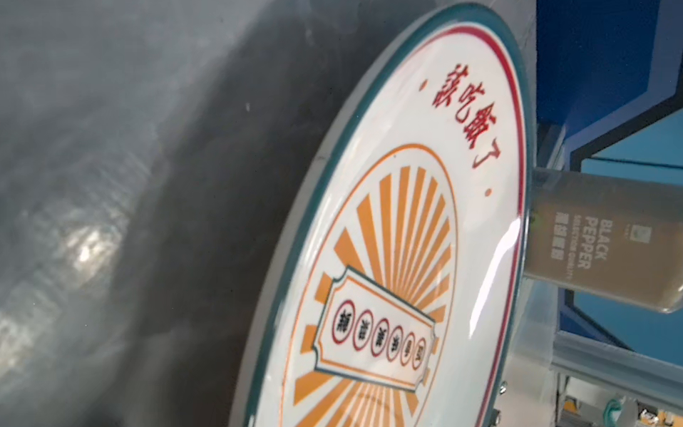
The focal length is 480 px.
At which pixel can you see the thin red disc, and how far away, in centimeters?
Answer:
Thin red disc not found.
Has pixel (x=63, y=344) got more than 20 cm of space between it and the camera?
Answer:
Nope.
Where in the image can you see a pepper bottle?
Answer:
(x=636, y=246)
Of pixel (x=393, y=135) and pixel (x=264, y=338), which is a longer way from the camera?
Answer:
Pixel (x=393, y=135).
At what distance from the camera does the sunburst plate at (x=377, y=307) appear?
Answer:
16.1 cm.
